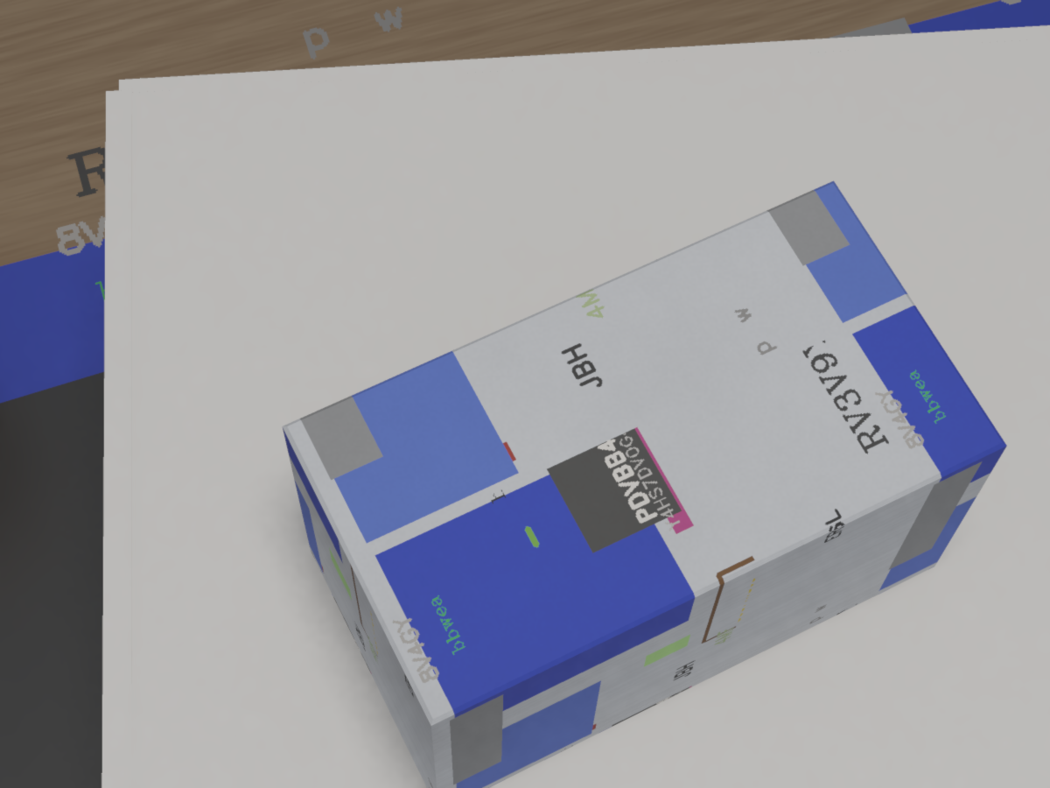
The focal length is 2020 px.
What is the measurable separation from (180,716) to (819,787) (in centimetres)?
13.8

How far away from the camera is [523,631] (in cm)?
37.2

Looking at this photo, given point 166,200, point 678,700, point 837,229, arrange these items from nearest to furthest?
point 837,229, point 678,700, point 166,200

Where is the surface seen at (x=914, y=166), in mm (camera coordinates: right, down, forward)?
(96, -56, 497)

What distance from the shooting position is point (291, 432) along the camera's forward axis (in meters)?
0.388

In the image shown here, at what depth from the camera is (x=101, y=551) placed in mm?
634

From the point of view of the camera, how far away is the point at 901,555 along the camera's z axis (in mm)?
428

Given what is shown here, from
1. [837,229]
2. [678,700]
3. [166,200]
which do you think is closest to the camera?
[837,229]

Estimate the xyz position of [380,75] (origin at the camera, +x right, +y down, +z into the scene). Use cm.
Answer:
(-3.6, -8.0, 50.5)

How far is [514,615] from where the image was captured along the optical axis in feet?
1.224

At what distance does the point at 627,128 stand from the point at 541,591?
163 mm

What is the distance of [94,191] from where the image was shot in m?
0.689

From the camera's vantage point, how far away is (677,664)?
1.364 feet

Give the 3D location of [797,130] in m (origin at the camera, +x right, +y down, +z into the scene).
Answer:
(0.068, -0.065, 0.501)

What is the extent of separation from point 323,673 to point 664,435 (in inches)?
4.04

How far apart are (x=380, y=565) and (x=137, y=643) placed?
0.298 ft

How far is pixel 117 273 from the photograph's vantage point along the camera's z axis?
480 mm

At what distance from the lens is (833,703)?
0.440 meters

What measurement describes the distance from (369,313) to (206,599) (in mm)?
79

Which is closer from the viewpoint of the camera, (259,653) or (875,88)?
(259,653)

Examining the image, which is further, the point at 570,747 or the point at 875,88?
the point at 875,88
